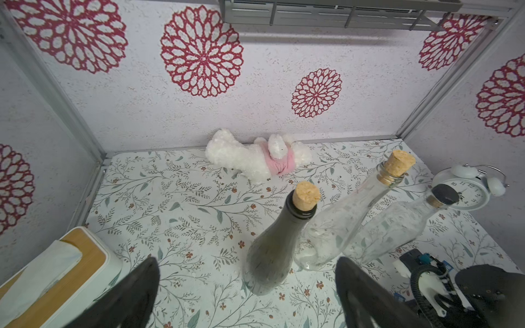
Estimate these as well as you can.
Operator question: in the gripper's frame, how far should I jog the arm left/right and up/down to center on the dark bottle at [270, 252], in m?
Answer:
The in-plane displacement from the gripper axis to the dark bottle at [270, 252] amounts to 0.029 m right and 0.130 m down.
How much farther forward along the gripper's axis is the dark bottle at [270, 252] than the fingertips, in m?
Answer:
The dark bottle at [270, 252] is 0.110 m ahead.
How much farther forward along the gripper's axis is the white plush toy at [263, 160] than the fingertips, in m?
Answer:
The white plush toy at [263, 160] is 0.390 m ahead.
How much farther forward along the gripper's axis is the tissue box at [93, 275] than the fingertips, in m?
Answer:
The tissue box at [93, 275] is 0.155 m ahead.
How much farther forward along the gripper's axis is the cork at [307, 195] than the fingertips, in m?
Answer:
The cork at [307, 195] is 0.069 m ahead.
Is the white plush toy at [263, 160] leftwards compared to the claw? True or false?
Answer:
false
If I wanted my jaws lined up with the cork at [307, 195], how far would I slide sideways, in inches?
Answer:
Around 2.0 in right.
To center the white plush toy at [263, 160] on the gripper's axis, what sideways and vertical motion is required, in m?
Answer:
The alignment correction needed for the white plush toy at [263, 160] in gripper coordinates is 0.037 m right and 0.136 m down.
